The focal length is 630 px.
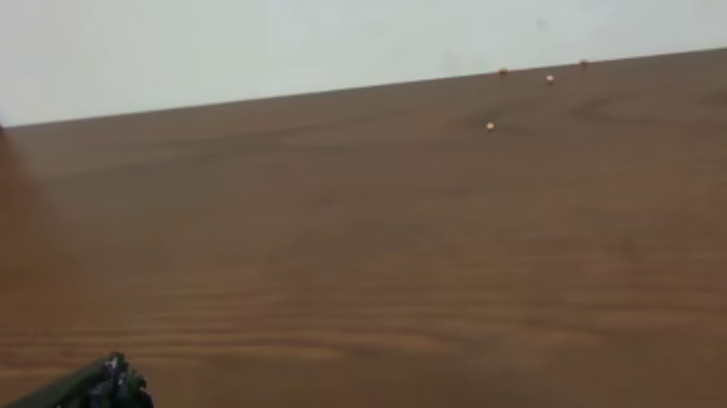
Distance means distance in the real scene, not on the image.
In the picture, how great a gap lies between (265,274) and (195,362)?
0.070 m

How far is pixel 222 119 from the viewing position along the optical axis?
24.34 inches

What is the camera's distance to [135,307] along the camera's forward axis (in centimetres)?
39.9

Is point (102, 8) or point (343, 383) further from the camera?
point (102, 8)

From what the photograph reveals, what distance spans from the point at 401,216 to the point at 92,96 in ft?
1.350

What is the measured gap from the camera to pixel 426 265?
14.68 inches

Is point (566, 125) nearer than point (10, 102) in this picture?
Yes

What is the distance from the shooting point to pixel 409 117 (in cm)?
54.4

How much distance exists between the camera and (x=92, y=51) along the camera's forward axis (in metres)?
0.649

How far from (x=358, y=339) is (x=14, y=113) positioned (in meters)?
0.541

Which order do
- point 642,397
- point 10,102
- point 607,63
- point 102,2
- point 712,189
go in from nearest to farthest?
point 642,397 → point 712,189 → point 607,63 → point 102,2 → point 10,102

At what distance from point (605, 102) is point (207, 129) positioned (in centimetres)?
35.9

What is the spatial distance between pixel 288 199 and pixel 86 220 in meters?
0.157

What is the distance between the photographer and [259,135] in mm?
572

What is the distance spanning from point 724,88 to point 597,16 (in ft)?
0.429

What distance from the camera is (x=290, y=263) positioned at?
404 mm

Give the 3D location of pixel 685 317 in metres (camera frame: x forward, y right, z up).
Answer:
(0.294, 0.158, -0.056)

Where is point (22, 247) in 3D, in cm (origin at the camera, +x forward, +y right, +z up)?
(48.9, -24.3, -3.1)

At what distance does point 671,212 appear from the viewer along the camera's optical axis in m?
0.362

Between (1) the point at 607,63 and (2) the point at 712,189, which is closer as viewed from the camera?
(2) the point at 712,189

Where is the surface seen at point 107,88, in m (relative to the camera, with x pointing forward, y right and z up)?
(0.670, -0.254, 0.117)

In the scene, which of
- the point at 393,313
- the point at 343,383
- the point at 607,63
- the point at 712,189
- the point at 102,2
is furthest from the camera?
the point at 102,2

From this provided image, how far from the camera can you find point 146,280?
422 millimetres
